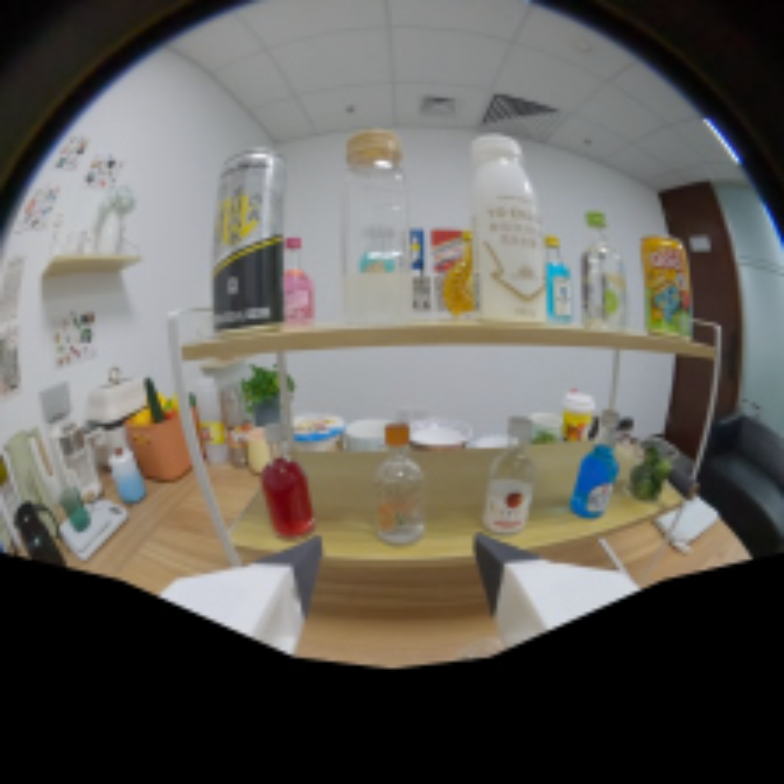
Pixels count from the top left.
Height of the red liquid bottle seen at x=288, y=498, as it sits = 4 inches
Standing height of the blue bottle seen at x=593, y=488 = 3 inches
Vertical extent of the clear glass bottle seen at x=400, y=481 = 4 inches
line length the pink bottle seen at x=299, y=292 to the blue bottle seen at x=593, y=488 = 13 inches
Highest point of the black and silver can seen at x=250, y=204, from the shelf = 12 inches
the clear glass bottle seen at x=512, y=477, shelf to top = 4 inches
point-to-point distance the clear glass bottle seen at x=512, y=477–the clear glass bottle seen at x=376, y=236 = 8 inches
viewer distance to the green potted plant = 53 inches
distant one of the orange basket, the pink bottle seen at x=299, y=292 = The orange basket
